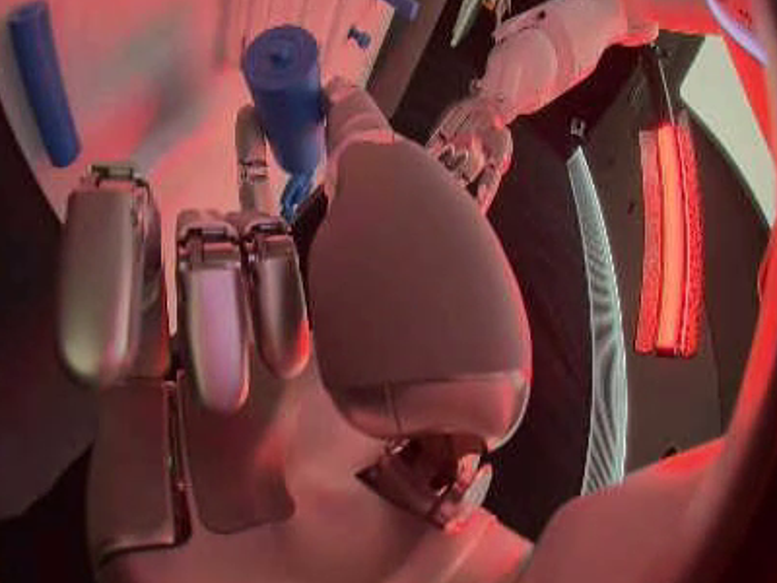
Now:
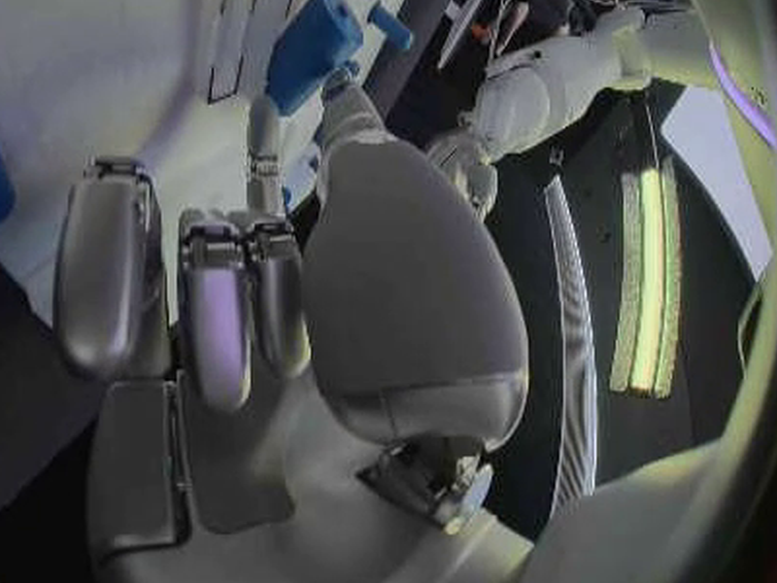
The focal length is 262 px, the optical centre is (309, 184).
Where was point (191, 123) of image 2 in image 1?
[225, 92]
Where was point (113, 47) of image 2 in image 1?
[161, 22]
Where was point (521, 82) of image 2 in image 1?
[528, 43]
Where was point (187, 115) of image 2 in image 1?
[222, 85]
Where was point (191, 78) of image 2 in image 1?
[224, 51]
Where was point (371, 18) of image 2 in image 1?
out of view
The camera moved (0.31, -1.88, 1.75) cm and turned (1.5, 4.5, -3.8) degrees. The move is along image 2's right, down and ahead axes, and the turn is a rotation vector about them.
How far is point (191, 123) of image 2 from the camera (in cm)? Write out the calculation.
Match in image 1: (225, 92)
Lens distortion: too large to triangulate
Depth by eye ≈ 13.5 cm
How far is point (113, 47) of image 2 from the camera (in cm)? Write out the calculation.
Match in image 1: (161, 22)
Lens distortion: too large to triangulate
Depth by eye ≈ 7.5 cm
